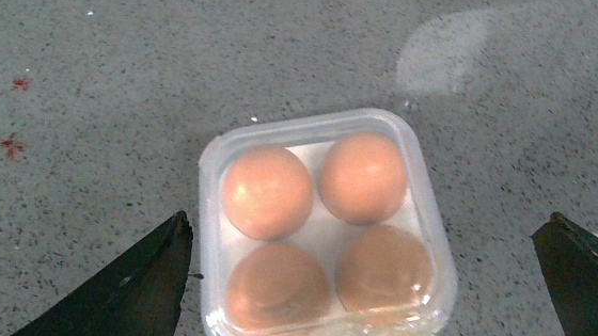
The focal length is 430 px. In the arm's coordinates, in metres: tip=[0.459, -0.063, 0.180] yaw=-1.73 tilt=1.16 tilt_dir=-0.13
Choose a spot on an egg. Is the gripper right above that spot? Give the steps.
Egg: at (268, 191)
Where the gripper would land: (353, 314)
Offset right in the image ≈ -0.035 m
Offset up in the image ≈ 0.045 m
Image right, in the arm's axes = (cos(yaw), sin(yaw)) = (cos(-1.73), sin(-1.73)) = (-0.159, -0.987)
Image up, in the arm's axes = (-sin(yaw), cos(yaw)) = (0.987, -0.159)
Move = offset right × image right + offset up × image up = -0.035 × (-0.159, -0.987) + 0.045 × (0.987, -0.159) = (0.050, 0.027) m
Goal = tip + move = (0.459, -0.063) + (0.050, 0.027) = (0.509, -0.036) m
Distance to move = √(0.050² + 0.027²) = 0.057 m
Lined up (within 0.02 m)? 0.057 ≥ 0.02, so no
